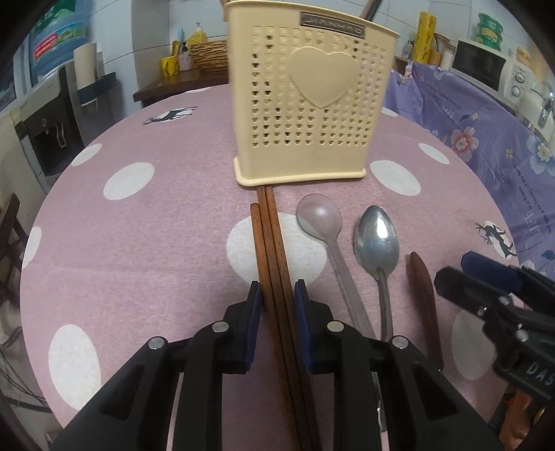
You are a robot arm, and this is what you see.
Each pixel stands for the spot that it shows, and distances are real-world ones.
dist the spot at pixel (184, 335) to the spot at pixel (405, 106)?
approximately 94.5 centimetres
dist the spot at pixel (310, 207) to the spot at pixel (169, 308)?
approximately 12.5 centimetres
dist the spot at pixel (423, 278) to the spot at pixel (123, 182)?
approximately 31.0 centimetres
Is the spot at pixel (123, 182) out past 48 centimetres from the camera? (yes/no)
no
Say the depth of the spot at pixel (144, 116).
approximately 32.9 centimetres
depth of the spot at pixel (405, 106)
approximately 62.1 centimetres
